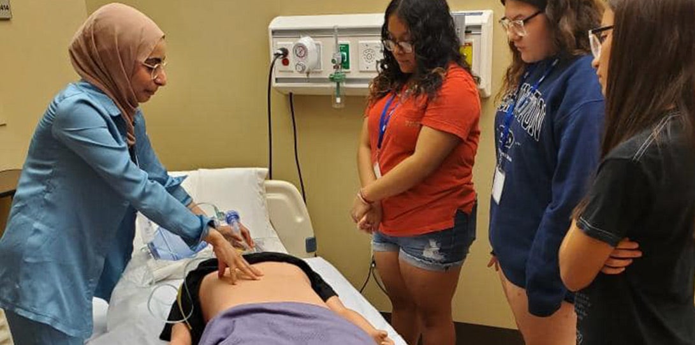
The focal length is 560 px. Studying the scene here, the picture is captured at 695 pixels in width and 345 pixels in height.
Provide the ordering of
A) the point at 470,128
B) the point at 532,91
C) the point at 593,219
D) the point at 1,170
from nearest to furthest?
the point at 593,219, the point at 532,91, the point at 470,128, the point at 1,170

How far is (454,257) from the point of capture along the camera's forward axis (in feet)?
5.76

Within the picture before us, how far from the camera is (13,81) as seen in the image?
2.28 meters

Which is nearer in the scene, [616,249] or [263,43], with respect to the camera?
[616,249]

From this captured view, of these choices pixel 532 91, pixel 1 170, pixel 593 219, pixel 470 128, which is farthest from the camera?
pixel 1 170

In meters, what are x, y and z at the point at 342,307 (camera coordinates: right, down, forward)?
(-0.01, 0.37, 1.52)

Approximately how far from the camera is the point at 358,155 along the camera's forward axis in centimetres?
200

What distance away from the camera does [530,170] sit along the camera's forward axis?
133 cm

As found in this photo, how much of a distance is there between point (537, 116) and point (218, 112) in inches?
62.5

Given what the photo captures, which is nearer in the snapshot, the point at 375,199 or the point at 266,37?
the point at 375,199

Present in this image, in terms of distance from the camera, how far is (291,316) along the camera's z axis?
1320 millimetres

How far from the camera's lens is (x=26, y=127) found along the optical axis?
7.70ft

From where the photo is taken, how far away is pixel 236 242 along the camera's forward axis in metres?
1.61

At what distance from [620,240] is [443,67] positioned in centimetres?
84

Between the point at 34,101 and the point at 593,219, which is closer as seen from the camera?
the point at 593,219

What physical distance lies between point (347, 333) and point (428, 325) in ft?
2.22

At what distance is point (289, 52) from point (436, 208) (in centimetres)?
92

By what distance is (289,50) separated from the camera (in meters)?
2.21

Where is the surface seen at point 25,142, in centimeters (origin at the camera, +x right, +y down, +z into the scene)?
(-136, -13, 235)

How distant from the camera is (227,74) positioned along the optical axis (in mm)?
2439

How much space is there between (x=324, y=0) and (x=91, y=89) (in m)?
1.10

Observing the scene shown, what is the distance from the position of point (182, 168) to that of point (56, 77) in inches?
26.4

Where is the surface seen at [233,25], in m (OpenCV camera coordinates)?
(-0.49, -0.63, 2.37)
